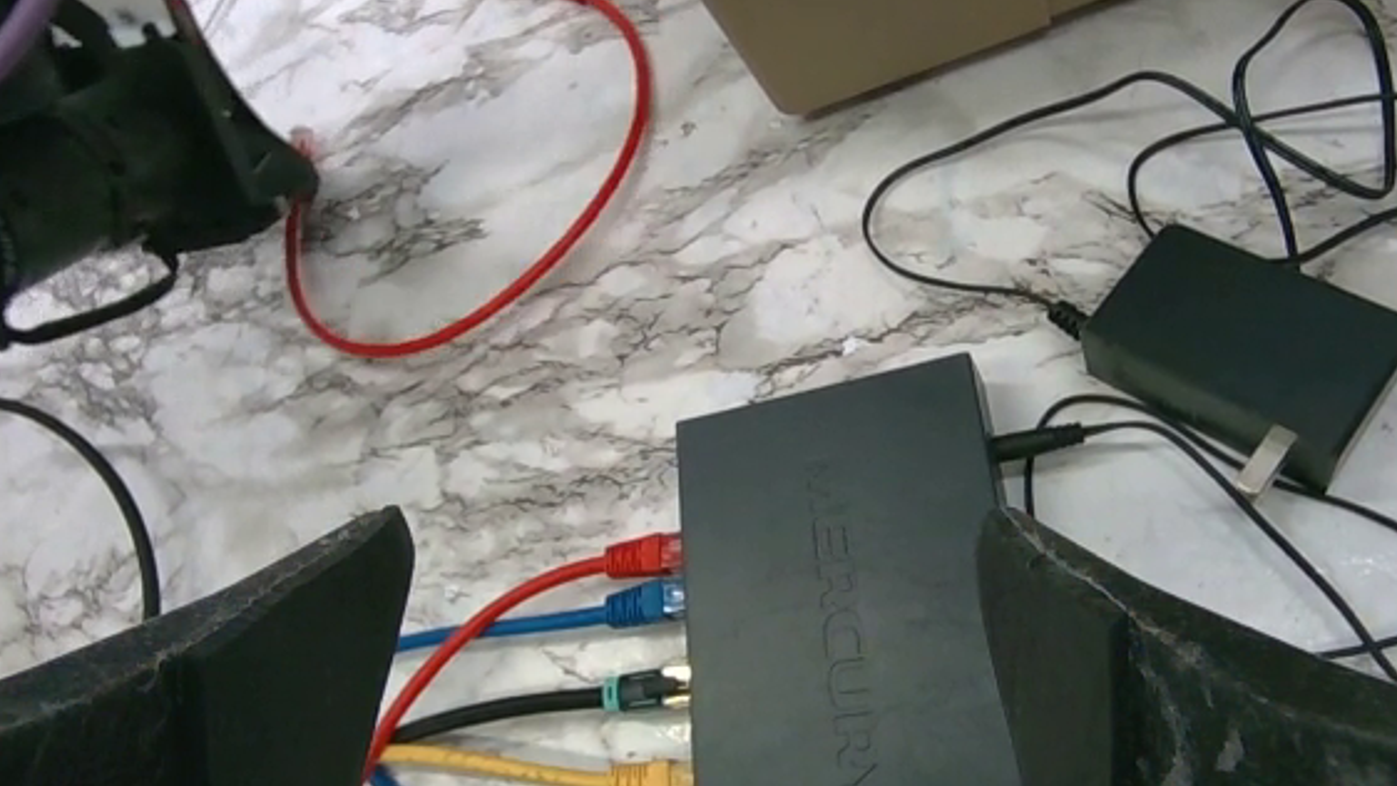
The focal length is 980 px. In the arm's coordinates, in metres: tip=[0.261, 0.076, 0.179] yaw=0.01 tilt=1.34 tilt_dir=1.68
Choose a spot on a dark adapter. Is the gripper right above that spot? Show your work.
Dark adapter: at (1251, 349)
Spot straight below the gripper: (920, 682)
Error right in the image ~ 0.100 m
Error up in the image ~ 0.077 m
Image right, in the arm's axes = (cos(yaw), sin(yaw)) = (cos(0.01), sin(0.01)) = (1.000, 0.010)
Image up, in the arm's axes = (-sin(yaw), cos(yaw)) = (-0.010, 1.000)
Move = error right * image right + error up * image up = 0.100 * (1.000, 0.010) + 0.077 * (-0.010, 1.000) = (0.099, 0.078) m
Goal = tip + move = (0.261, 0.076) + (0.099, 0.078) = (0.360, 0.154) m
Length of the move = sqrt(0.099**2 + 0.078**2) = 0.126 m
Lined up (within 0.02 m)? 0.126 >= 0.02, so no
